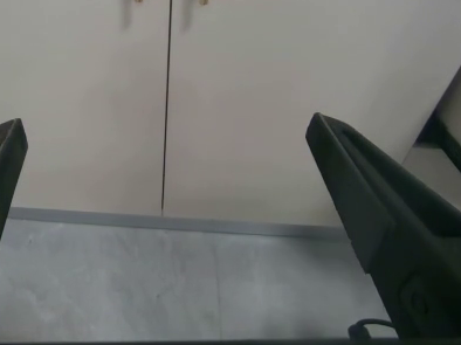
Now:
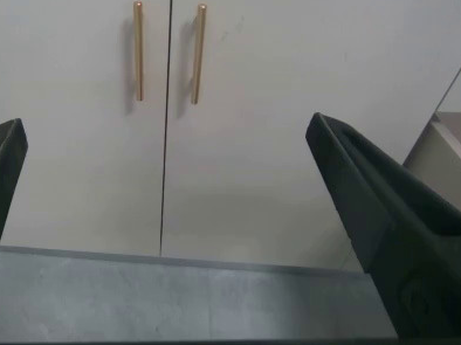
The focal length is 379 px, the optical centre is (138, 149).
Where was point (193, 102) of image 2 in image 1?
[202, 4]
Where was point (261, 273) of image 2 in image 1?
[272, 237]
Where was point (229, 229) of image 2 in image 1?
[241, 180]
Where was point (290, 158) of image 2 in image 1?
[314, 84]
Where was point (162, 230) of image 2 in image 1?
[164, 183]
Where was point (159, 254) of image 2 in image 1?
[161, 213]
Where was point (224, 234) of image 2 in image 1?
[234, 186]
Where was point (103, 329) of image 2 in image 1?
[98, 297]
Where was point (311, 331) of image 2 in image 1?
[332, 300]
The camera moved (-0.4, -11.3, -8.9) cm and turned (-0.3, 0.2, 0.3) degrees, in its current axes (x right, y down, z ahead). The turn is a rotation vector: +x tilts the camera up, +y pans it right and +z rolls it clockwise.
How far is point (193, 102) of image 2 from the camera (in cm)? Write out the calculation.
Same point in image 1: (202, 4)
Lens distortion: small
Corrected for the turn = (202, 4) rotated by (0.3, -0.2, -0.3) degrees = (200, 1)
Shift in y = 1 − 102 = -101 px
Pixels from centre = 1 − 149 = -148 px
Depth = (focal length × move down − pixels from centre × move ahead) / shift = (379 × (-11.3) − (-148) × (-8.9)) / (-101) = (-4282.7 − 1317.2) / (-101) = -5599.9 / (-101) = 55.4 cm
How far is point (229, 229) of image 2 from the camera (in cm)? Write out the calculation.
Same point in image 1: (241, 180)
Lens distortion: small
Corrected for the turn = (241, 180) rotated by (0.3, -0.2, -0.3) degrees = (240, 177)
Shift in y = 177 − 229 = -52 px
Pixels from centre = 177 − 149 = 28 px
Depth = (focal length × move down − pixels from centre × move ahead) / shift = (379 × (-11.3) − 28 × (-8.9)) / (-52) = (-4282.7 − (-249.2)) / (-52) = -4033.5 / (-52) = 77.6 cm
